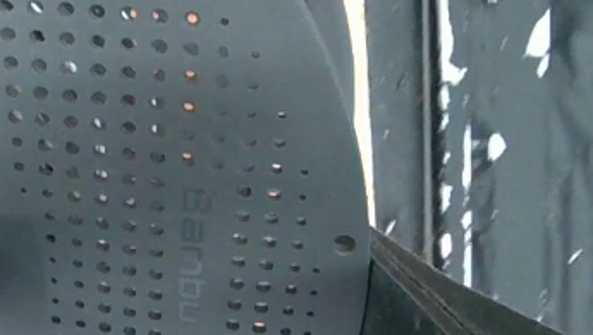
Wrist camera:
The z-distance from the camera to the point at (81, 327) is 0.134 m.
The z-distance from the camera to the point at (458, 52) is 0.296 m.
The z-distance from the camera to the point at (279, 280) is 0.129 m.
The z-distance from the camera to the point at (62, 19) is 0.107 m.
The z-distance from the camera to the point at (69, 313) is 0.132 m.
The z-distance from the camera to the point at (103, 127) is 0.116 m.
